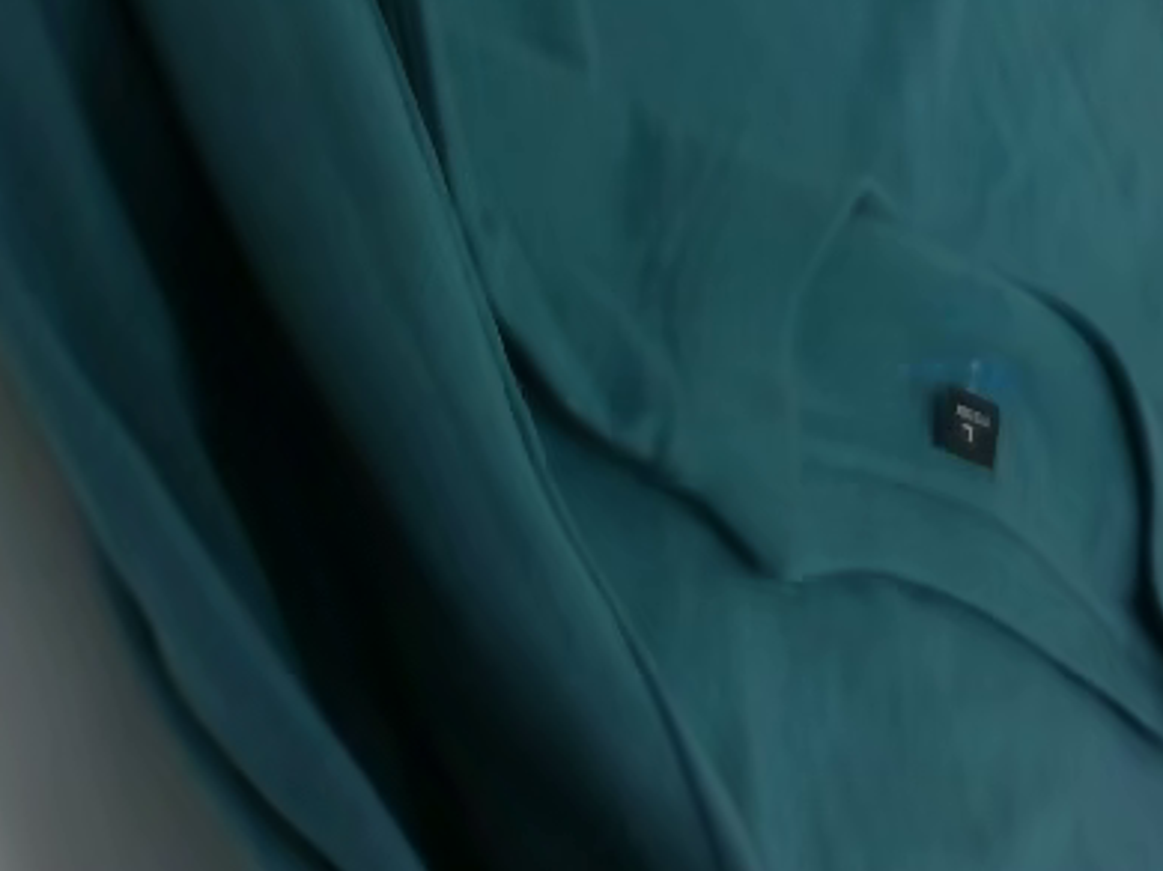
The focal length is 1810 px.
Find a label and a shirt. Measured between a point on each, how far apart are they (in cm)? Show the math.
Label: pixel (964, 419), depth ≈ 37.1 cm
Shirt: pixel (660, 126), depth ≈ 33.3 cm
Gap in the image plane ≈ 8.8 cm
Depth gap = 37.1 − 33.3 = 3.8 cm
Distance = √(gap in the image plane² + depth gap²) = √(8.8² + 3.8²) = 9.6 cm
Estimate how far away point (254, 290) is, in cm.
25.2
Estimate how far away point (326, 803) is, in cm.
22.0
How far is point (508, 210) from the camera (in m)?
0.30
